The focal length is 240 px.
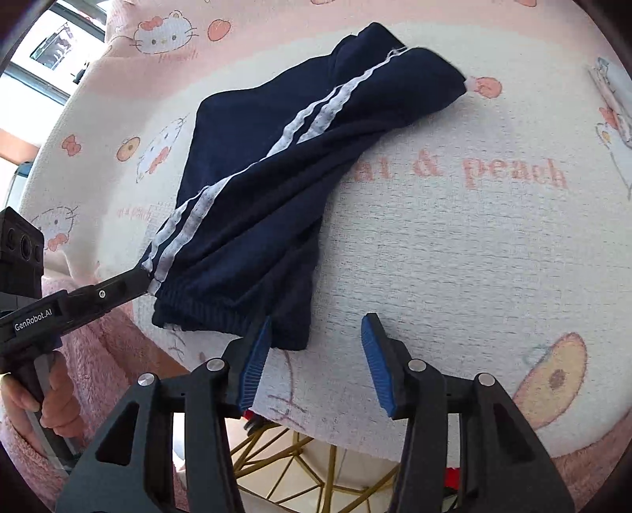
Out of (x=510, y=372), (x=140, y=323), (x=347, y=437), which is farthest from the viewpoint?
(x=140, y=323)

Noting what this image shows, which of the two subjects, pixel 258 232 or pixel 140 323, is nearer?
pixel 258 232

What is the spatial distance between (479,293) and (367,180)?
0.100 metres

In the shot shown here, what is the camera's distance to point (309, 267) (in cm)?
15.0

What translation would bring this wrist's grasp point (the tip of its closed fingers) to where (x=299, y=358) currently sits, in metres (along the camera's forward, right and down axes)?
(0.018, -0.011, 0.026)

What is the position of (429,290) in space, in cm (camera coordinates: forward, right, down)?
(12.8, 6.5, 1.7)

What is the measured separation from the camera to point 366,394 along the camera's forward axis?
126mm

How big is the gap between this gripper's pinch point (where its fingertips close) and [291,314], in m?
0.020

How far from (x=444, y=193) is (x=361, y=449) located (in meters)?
0.169

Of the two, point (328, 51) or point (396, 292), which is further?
point (328, 51)

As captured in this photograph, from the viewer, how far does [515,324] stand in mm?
101

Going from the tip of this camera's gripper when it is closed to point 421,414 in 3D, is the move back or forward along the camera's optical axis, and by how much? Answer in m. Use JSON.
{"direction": "back", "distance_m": 0.075}

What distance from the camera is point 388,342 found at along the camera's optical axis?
95 millimetres

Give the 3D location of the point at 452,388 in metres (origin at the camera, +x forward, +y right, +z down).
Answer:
(0.068, 0.048, 0.045)

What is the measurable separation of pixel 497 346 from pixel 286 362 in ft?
0.429

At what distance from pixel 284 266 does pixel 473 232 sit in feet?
0.385

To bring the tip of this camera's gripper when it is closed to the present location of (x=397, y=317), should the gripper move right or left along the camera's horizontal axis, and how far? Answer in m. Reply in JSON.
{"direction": "right", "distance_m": 0.045}

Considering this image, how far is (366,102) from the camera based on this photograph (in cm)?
13.6

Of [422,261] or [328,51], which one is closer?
[422,261]

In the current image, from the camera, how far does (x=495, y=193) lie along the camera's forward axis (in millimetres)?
121

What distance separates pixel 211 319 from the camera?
149 mm

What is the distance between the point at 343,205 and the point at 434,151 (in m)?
0.075

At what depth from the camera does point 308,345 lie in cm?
14.6

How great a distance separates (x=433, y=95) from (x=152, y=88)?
62.3cm

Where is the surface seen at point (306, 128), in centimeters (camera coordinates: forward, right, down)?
(15.3, -0.6, -9.1)

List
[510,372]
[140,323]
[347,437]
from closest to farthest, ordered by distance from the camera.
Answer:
1. [510,372]
2. [347,437]
3. [140,323]

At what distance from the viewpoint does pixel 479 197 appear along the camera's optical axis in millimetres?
126
